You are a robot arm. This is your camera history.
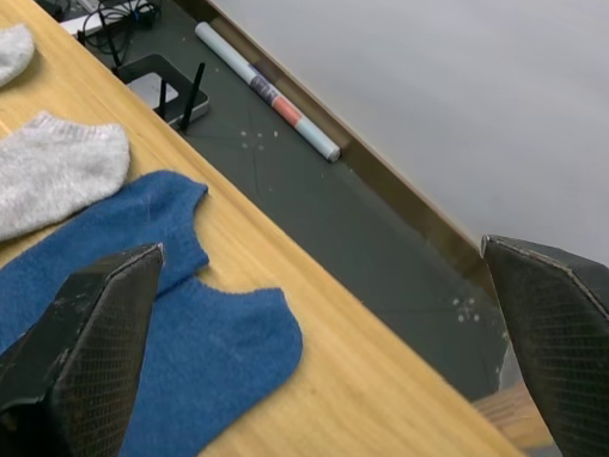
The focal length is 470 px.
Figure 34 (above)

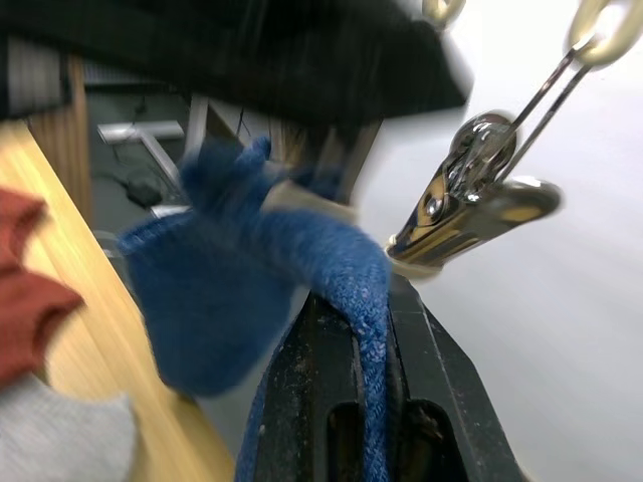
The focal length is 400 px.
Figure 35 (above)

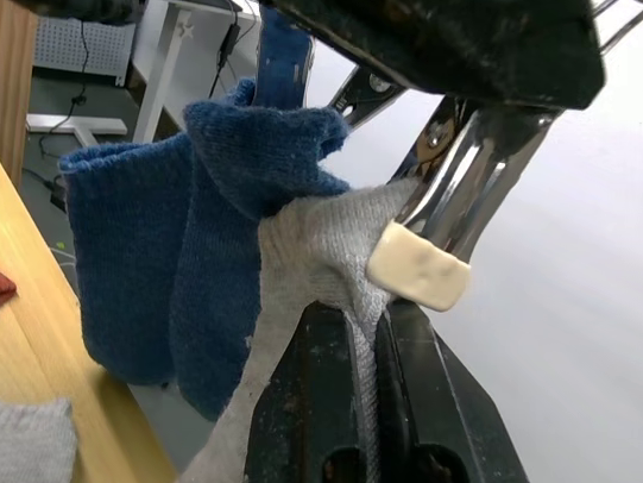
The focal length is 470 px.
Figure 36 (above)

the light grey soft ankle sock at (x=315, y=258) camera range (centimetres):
8.9
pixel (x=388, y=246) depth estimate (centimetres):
8.2
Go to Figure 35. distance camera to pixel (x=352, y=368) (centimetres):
6.1
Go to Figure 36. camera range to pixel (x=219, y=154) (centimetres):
11.0
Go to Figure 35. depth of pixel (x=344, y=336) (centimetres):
6.6
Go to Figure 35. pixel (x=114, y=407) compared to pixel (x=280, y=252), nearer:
pixel (x=280, y=252)
